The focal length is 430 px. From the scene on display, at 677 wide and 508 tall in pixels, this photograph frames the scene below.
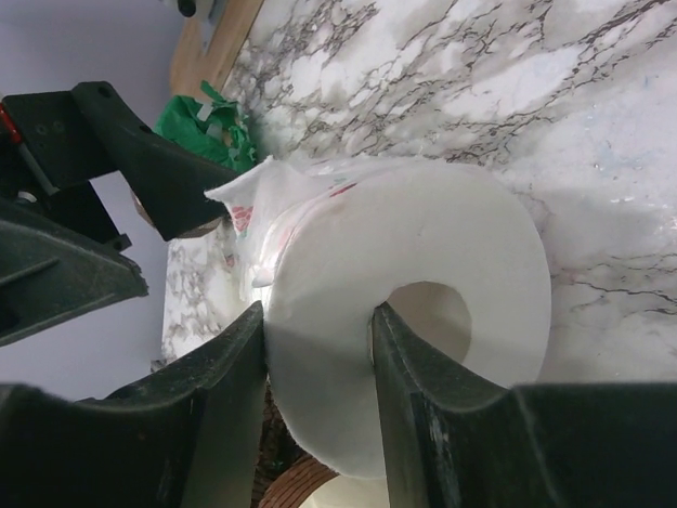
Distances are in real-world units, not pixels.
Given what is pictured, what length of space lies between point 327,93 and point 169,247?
50.7cm

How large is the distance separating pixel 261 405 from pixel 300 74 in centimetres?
34.1

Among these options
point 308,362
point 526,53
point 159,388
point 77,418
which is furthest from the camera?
point 526,53

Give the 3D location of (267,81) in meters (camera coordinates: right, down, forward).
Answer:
(-0.075, -0.181, 0.446)

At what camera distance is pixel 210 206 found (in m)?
0.238

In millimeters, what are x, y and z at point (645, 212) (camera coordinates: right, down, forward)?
(117, -16, 159)

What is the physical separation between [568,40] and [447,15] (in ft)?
0.272

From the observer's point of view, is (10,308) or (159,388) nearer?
(159,388)

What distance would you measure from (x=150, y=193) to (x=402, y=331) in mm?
194

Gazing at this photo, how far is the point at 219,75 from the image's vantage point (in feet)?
1.785

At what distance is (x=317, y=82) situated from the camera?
36.2 centimetres

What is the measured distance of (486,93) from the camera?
221 millimetres

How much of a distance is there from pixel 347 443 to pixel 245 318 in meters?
0.054

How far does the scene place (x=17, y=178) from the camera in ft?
0.712

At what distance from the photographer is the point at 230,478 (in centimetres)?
8.2

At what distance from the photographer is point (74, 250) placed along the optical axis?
0.157 meters

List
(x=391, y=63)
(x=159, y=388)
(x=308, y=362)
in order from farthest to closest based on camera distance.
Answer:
(x=391, y=63)
(x=308, y=362)
(x=159, y=388)

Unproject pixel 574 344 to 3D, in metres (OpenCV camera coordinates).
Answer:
(0.100, 0.038, 0.178)

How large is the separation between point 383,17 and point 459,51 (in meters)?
0.084

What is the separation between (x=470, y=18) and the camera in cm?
23.2

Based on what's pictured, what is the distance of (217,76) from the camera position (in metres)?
0.547

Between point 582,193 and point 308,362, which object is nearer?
point 308,362

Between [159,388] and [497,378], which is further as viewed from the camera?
[497,378]
